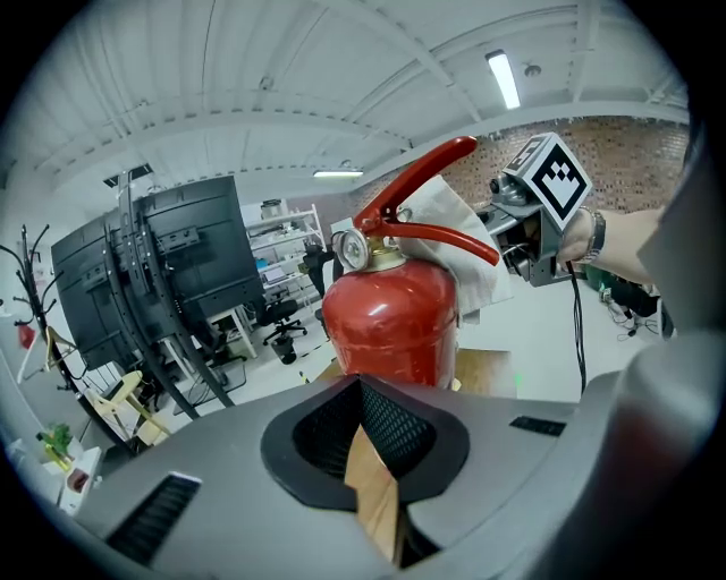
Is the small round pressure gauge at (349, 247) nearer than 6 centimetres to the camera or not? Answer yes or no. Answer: No.
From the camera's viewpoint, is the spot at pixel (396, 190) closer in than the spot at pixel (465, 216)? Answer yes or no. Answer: Yes.
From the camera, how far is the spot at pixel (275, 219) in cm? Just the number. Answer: 287.2
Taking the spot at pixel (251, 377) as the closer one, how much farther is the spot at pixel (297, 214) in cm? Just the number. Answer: 152.2
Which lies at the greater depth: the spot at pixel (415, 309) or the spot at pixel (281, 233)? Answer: spot at pixel (281, 233)
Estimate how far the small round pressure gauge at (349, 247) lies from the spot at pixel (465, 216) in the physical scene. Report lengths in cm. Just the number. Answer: 10.7
